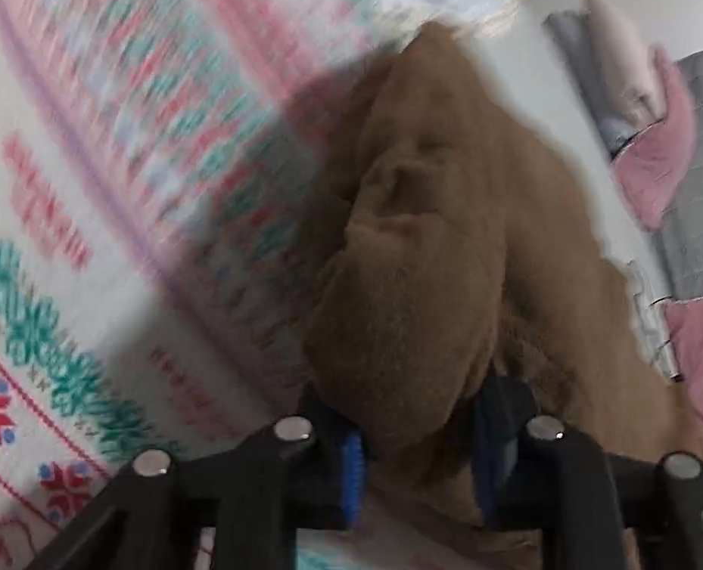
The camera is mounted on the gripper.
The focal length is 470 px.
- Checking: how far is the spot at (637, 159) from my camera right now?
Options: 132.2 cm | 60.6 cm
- 132.2 cm
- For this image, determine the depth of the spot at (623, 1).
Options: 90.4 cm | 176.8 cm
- 176.8 cm
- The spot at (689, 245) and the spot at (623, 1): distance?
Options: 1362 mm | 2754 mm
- 1362 mm
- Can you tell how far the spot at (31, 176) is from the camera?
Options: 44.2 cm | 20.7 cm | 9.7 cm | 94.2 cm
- 9.7 cm
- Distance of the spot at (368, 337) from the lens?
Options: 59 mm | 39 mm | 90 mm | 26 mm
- 90 mm
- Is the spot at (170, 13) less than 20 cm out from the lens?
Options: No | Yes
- Yes
